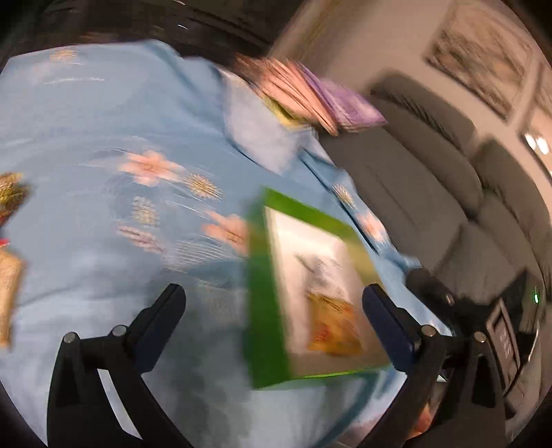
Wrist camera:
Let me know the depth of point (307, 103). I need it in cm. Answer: 60.2 centimetres
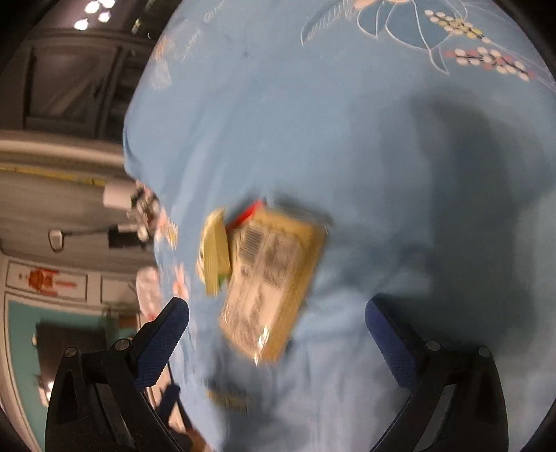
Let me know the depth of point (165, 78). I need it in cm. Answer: 33.9 centimetres
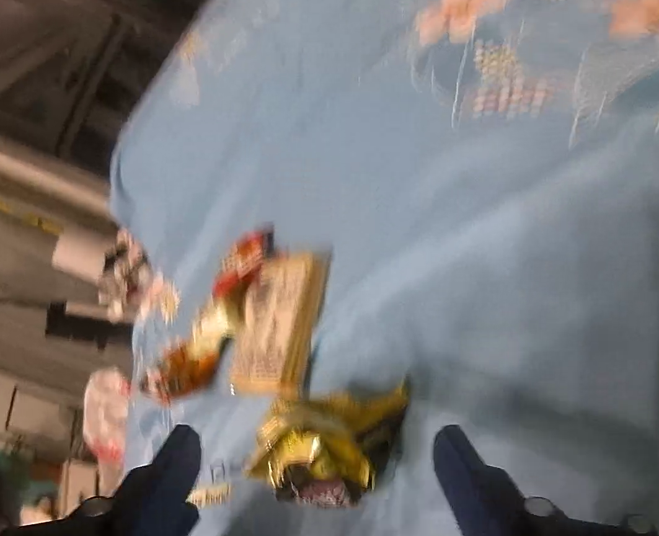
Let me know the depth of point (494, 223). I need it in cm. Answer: 17.7 centimetres
